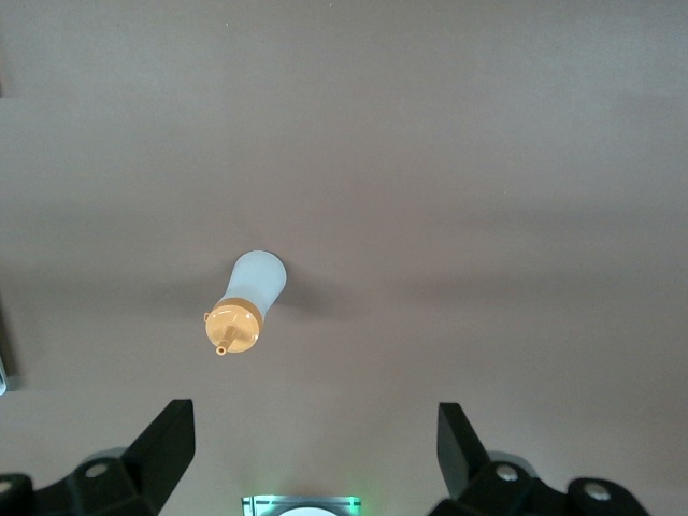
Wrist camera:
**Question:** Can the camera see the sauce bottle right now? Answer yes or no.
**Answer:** Yes

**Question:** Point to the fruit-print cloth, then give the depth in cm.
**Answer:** I can't answer that: there isn't a fruit-print cloth in the photo.

